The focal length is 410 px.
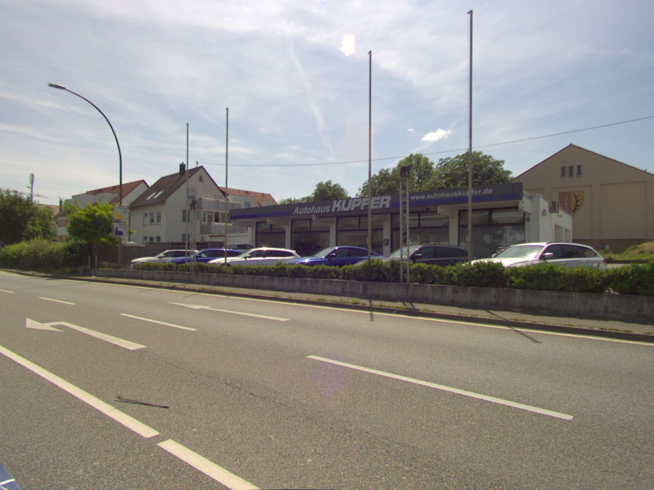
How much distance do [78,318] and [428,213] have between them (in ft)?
63.3

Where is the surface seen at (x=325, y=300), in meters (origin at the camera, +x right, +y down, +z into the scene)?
(-0.06, 1.42, 10.80)

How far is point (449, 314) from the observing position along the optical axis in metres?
8.52

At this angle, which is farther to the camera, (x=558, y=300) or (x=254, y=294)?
(x=254, y=294)

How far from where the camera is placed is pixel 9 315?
920 cm

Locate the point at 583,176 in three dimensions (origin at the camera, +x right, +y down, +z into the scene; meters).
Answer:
(28.60, -7.44, 47.91)

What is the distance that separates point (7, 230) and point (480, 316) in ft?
192

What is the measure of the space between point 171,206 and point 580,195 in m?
46.6

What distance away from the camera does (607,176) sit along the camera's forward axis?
4683 cm

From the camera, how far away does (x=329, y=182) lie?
190 ft

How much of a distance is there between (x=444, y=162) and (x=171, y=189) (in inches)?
1272

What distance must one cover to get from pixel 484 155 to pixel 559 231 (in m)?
20.4

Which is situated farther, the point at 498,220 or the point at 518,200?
the point at 498,220

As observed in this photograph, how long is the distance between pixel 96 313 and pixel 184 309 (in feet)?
6.58

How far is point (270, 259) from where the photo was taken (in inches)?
744

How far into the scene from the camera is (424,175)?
67702mm

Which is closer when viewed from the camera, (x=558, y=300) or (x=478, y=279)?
(x=558, y=300)

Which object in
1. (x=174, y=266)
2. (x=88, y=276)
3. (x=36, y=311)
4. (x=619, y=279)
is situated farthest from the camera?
(x=88, y=276)

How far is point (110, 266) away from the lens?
22.5 meters

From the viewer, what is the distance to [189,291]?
572 inches

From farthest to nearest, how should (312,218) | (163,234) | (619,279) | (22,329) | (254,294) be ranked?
(163,234), (312,218), (254,294), (619,279), (22,329)

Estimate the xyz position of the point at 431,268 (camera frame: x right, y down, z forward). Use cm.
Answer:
(265, 58, 1066)

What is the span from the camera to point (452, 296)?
9.94 metres
